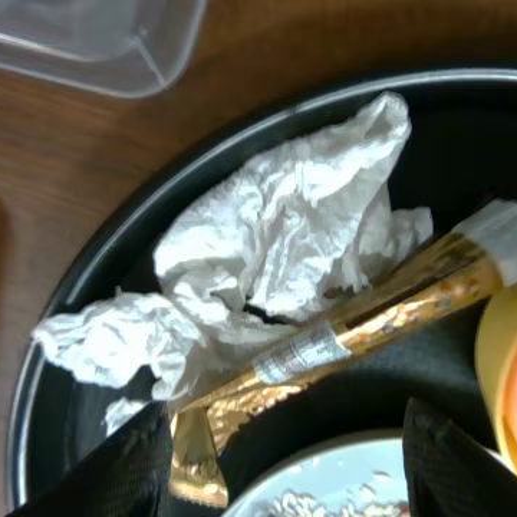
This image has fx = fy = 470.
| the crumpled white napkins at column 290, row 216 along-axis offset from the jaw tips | 8.4 cm |
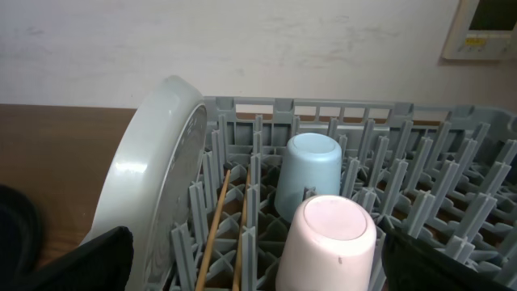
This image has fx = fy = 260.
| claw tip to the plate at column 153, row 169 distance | 6.2 cm |
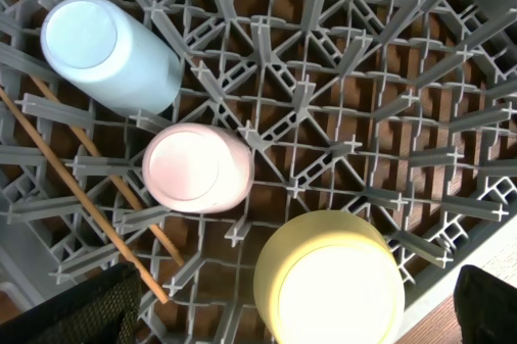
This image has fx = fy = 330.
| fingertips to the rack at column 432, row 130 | 28.4 cm |
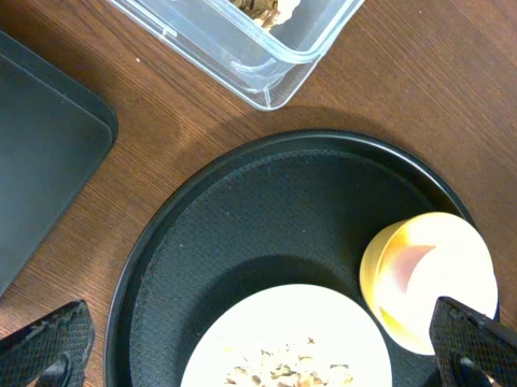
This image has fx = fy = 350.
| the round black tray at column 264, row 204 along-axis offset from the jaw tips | 20.1 cm |
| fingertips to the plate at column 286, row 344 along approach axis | 14.3 cm |
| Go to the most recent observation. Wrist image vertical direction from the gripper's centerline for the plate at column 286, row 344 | down |
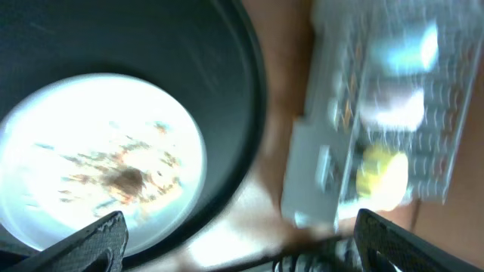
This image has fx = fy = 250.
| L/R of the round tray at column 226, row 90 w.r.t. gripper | left |
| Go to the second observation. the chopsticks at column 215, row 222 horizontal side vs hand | left |
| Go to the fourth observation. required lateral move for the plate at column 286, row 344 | right |
